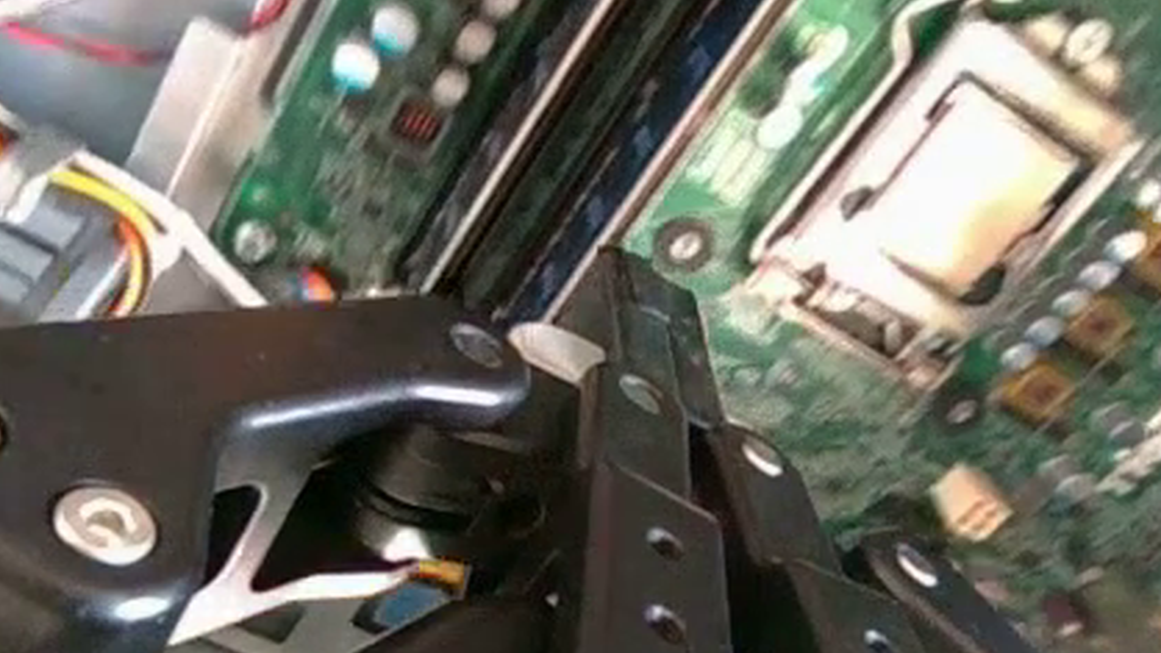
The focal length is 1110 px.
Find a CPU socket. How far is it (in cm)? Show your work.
Location: (931, 212)
Endpoints: (825, 336), (1058, 68)
Size in pixels = sqrt((1058 - 825)**2 + (336 - 68)**2) = 355 px
Physical size ~ 6.6 cm
Depth = focal length * physical size / size in pixels = 1110 * 6.6 / 355 = 20.6 cm
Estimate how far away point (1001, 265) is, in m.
0.22
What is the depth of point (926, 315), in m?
0.23
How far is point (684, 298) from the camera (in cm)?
16.2
